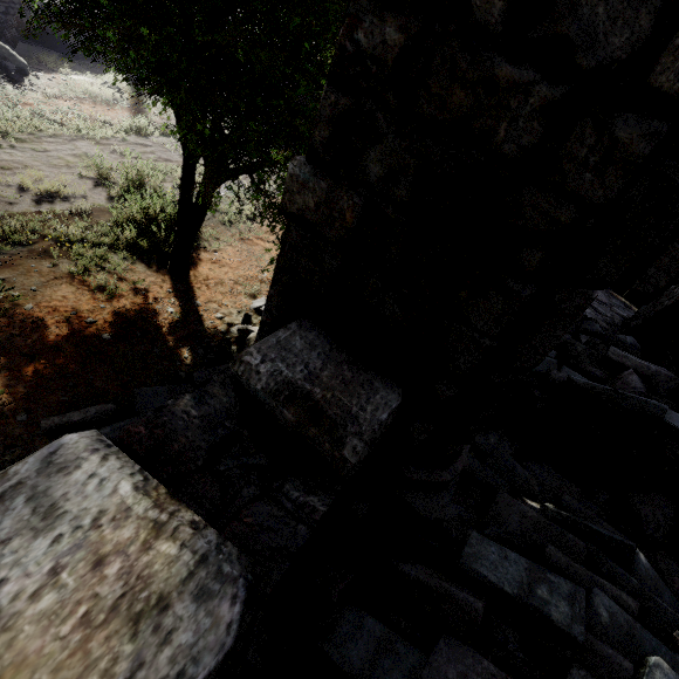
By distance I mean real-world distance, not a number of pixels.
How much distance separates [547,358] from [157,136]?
13047 millimetres

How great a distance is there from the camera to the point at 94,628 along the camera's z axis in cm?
86

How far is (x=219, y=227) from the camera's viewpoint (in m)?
9.12

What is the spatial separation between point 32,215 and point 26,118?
5216mm

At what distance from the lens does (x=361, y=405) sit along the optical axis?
1.87 m

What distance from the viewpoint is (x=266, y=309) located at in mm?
2465

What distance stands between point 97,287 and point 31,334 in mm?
1360

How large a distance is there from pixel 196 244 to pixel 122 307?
246cm

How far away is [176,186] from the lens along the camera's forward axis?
363 inches

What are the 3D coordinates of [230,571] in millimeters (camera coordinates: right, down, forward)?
(-305, 647, 1038)

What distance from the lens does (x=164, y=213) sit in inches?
307

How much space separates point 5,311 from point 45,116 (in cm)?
826

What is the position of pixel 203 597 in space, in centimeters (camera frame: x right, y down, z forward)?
(-36, 67, 97)

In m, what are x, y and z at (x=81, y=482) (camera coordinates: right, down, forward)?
(-0.73, 0.41, 1.07)

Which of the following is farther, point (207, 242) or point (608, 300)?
point (608, 300)

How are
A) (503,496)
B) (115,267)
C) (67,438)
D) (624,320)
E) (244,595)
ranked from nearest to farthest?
(244,595) < (67,438) < (503,496) < (115,267) < (624,320)

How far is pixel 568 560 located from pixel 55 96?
16651 millimetres

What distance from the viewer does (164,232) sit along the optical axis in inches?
298

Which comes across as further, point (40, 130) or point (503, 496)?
point (40, 130)

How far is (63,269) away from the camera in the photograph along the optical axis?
242 inches

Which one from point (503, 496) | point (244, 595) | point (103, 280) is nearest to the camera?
point (244, 595)

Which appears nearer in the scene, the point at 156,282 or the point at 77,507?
the point at 77,507

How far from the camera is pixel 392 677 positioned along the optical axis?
96.9 inches
